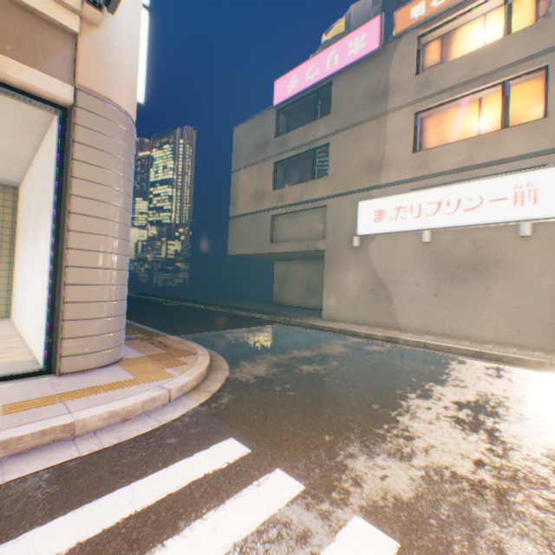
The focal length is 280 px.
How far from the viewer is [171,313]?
46.3ft

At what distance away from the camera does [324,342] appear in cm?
878

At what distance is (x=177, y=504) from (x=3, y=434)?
6.40ft

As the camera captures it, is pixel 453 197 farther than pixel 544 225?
Yes

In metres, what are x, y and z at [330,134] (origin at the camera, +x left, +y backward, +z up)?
(-2.54, -13.20, 6.78)

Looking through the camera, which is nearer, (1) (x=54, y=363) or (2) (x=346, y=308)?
(1) (x=54, y=363)

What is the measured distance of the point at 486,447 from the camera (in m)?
3.24

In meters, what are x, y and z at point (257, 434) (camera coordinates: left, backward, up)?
(0.23, -3.29, -1.86)

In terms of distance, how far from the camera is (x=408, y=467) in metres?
2.80

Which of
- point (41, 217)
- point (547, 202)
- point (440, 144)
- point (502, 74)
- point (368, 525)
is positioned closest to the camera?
point (368, 525)

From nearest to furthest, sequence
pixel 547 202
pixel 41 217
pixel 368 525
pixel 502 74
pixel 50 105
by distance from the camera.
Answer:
1. pixel 368 525
2. pixel 50 105
3. pixel 41 217
4. pixel 547 202
5. pixel 502 74

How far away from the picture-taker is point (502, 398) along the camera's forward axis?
4.76 metres

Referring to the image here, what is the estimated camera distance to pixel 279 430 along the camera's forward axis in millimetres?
3395

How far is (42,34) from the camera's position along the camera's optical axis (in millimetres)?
4051

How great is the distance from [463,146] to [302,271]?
11.9m

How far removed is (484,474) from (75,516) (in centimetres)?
361

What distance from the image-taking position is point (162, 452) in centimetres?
287

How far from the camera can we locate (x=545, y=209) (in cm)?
786

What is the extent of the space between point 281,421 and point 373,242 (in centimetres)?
944

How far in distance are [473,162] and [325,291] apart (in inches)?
285

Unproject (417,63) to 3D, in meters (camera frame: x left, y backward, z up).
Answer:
(-5.42, -10.74, 8.27)

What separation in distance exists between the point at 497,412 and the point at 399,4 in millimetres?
56018

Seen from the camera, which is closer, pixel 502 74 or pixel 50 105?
pixel 50 105
